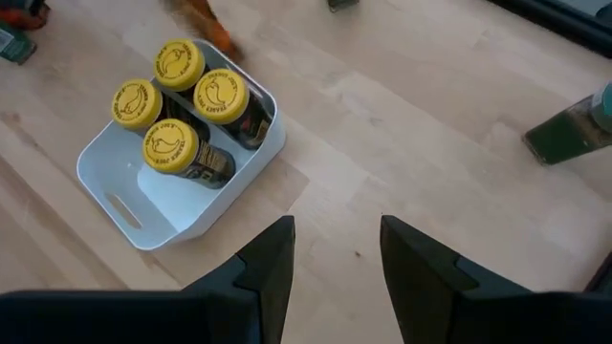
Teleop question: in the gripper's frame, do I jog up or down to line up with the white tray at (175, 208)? down
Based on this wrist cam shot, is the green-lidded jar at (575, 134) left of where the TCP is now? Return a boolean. False
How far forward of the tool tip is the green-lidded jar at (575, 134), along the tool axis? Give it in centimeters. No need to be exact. 16
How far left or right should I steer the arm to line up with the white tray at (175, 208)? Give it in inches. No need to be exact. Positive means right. -7
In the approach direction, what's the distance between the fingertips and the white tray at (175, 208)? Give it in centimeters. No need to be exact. 24
